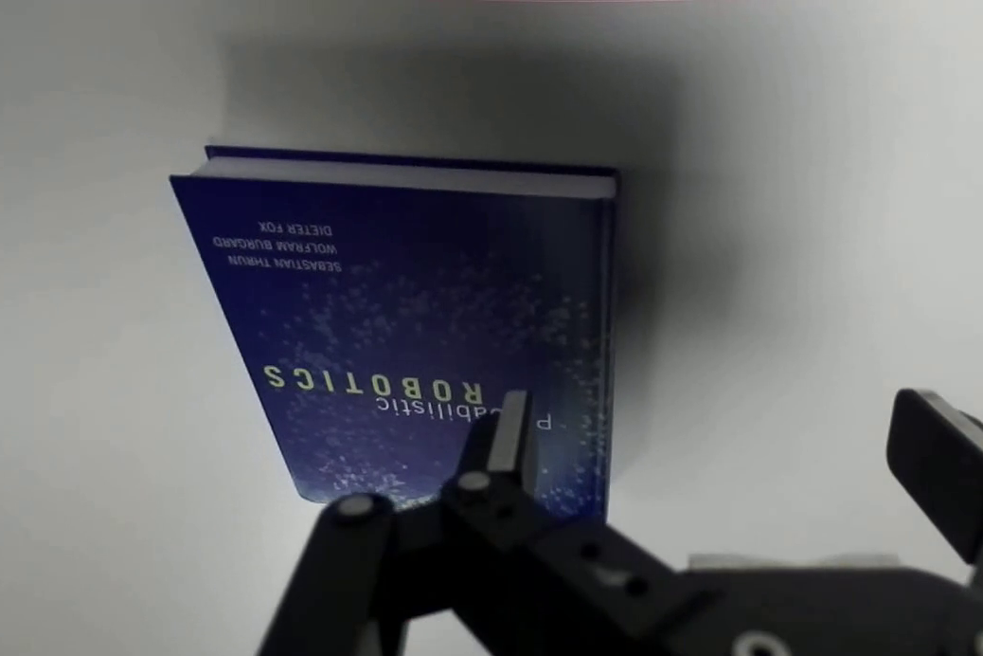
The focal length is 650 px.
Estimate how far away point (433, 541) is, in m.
0.11
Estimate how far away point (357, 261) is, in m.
0.32
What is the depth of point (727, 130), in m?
0.29
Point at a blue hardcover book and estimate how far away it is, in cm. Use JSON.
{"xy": [411, 271], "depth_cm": 31.8}
